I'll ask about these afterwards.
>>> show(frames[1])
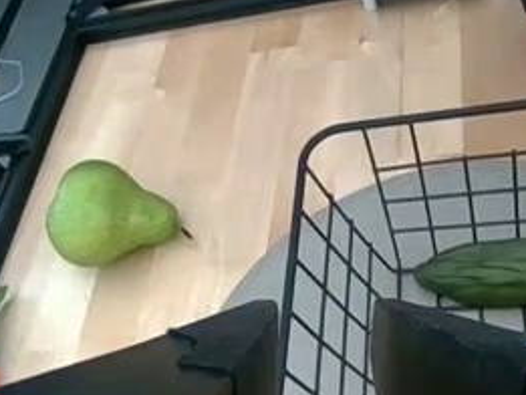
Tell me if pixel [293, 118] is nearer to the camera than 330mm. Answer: No
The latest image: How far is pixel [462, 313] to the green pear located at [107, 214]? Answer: From pixel [462, 313] to the green pear located at [107, 214] it is 271mm.
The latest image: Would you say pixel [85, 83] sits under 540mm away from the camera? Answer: No
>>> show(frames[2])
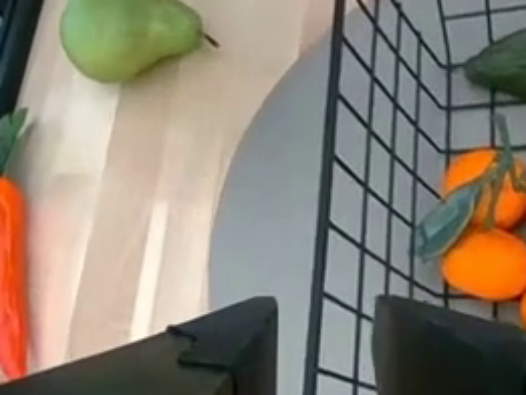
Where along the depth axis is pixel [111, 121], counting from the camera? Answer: Pixel [111, 121] appears at a camera distance of 518mm.
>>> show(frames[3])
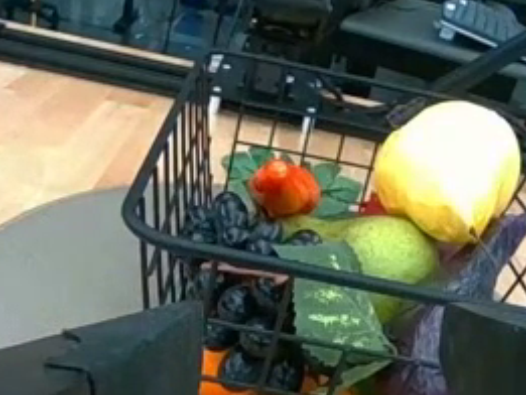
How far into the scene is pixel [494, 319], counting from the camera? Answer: The depth of pixel [494, 319] is 93mm.
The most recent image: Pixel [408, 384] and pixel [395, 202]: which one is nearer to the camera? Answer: Pixel [408, 384] and pixel [395, 202] differ in depth, and the closer of them is pixel [408, 384].
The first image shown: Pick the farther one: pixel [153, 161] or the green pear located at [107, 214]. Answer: Ranking pixel [153, 161] and the green pear located at [107, 214] by depth, the farther comes out as pixel [153, 161].
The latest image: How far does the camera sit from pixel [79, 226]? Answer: Pixel [79, 226] appears at a camera distance of 478mm.
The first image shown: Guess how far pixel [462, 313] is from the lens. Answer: The camera's distance to pixel [462, 313] comes out to 420mm.
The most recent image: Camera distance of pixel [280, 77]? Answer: Pixel [280, 77] lies at roughly 720mm from the camera.
